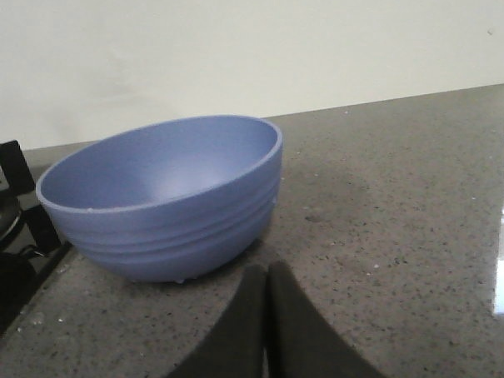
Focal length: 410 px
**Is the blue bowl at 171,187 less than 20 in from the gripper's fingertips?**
Yes.

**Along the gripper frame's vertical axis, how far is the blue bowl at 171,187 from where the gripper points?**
1.9 in down.

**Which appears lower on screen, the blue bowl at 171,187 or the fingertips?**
The fingertips.

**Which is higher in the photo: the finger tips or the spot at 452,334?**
The finger tips.

